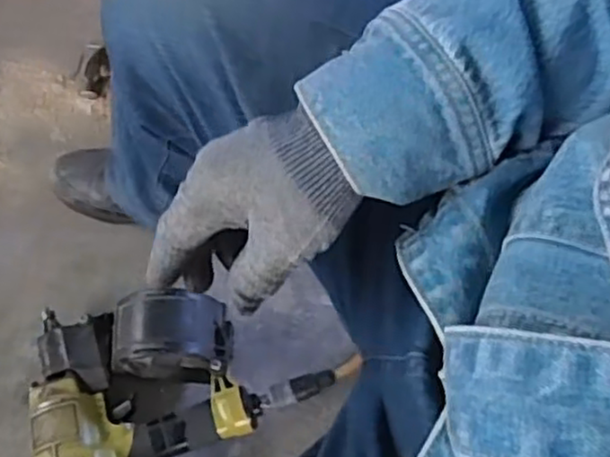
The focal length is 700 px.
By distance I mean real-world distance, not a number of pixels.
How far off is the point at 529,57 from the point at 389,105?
0.228ft

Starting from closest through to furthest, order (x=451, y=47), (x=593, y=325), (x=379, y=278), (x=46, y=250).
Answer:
(x=593, y=325) → (x=451, y=47) → (x=379, y=278) → (x=46, y=250)

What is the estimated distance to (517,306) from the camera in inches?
10.77

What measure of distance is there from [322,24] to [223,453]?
56.2 centimetres

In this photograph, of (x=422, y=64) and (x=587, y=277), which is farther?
(x=422, y=64)

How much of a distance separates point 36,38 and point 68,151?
0.726 feet

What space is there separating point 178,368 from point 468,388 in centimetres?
56.7

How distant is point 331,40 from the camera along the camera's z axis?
0.447 m

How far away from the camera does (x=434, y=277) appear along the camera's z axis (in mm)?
359

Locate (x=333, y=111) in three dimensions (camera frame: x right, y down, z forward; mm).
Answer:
(14, -61, 366)

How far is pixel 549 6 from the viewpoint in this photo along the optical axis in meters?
0.360

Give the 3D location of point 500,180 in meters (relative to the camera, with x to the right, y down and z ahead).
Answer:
(0.101, -0.026, 0.385)

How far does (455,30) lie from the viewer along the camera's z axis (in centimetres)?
36.2

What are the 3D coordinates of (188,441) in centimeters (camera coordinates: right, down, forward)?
(-12.7, 23.0, 75.6)

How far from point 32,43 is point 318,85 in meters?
0.823

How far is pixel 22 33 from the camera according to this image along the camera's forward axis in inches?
41.12

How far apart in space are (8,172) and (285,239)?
714mm

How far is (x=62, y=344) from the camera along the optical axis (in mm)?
798

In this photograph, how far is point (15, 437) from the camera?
817 millimetres

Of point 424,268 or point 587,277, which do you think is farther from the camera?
point 424,268

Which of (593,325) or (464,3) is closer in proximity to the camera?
(593,325)

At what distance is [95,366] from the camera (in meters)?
0.785

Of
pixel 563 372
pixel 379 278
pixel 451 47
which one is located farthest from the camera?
pixel 379 278
